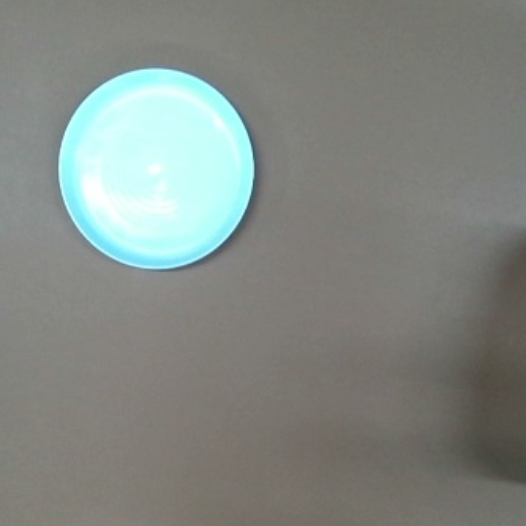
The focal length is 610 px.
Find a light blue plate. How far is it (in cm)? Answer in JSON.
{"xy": [157, 152], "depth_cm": 58.5}
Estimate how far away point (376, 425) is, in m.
0.62
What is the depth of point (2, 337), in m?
0.62
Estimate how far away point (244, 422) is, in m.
0.62
